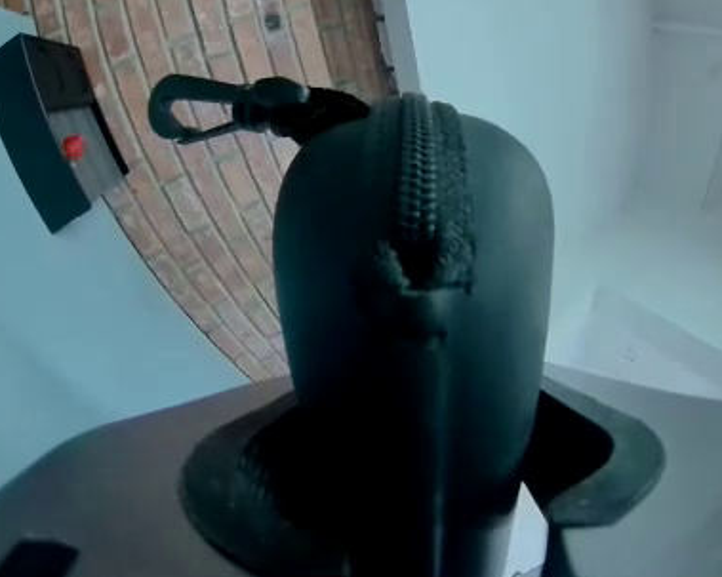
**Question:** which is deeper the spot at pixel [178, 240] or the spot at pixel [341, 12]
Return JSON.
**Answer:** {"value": "spot at pixel [178, 240]"}

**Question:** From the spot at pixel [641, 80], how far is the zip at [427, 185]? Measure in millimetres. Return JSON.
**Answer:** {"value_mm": 1845}

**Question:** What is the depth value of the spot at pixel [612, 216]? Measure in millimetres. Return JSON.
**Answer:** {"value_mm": 1232}

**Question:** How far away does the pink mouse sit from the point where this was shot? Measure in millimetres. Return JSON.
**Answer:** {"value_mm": null}

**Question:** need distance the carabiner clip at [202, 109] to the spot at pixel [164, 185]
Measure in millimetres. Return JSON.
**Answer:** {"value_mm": 169}

